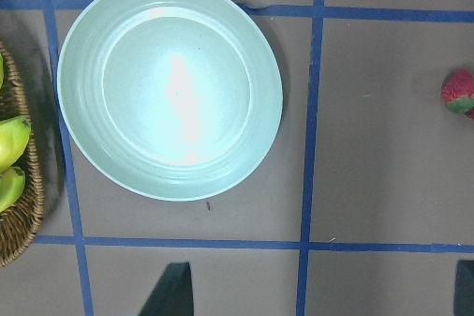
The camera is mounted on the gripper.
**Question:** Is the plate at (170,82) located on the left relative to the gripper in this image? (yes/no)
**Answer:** yes

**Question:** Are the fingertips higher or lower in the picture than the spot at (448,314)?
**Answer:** higher

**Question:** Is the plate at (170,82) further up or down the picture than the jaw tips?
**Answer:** up

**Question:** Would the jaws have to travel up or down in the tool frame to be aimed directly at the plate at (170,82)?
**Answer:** up

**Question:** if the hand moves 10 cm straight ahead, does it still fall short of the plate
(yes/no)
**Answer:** yes

